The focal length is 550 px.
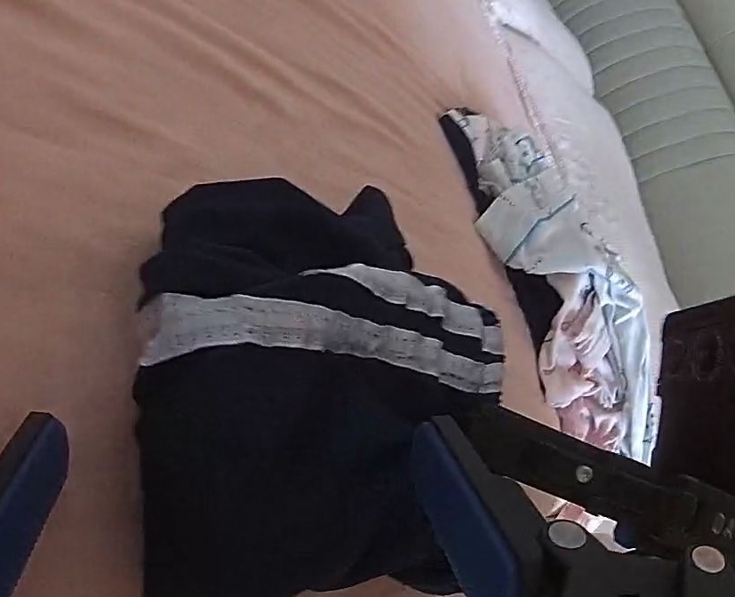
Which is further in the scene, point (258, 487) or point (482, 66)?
point (482, 66)

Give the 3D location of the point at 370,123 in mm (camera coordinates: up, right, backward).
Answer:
(96, 4, -298)

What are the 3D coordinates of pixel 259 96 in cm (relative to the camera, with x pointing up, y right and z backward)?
(8.7, -4.4, -22.3)

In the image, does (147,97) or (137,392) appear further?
(147,97)

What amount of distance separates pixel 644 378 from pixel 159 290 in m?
0.399

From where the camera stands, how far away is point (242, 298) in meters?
0.135

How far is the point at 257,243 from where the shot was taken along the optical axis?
162 millimetres

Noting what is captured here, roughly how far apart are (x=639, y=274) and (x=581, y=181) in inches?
6.05

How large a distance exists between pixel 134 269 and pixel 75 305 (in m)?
0.024

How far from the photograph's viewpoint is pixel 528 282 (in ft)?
1.296

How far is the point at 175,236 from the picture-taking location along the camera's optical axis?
15.3 cm

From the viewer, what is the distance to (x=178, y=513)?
0.401ft

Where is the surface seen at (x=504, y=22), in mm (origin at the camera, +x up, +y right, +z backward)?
(432, 242, -796)

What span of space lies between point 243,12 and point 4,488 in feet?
0.762

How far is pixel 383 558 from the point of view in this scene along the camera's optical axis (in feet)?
0.482

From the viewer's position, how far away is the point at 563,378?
1.289ft

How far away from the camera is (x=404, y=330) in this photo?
0.516 feet

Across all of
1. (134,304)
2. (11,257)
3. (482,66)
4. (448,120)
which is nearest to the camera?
(11,257)

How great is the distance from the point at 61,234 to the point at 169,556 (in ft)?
0.298

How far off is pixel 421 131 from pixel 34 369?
29.9 cm

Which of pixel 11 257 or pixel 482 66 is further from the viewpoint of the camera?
pixel 482 66

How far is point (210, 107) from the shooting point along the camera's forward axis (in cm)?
19.5

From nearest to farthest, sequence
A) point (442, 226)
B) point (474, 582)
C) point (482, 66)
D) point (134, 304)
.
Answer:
point (474, 582) < point (134, 304) < point (442, 226) < point (482, 66)
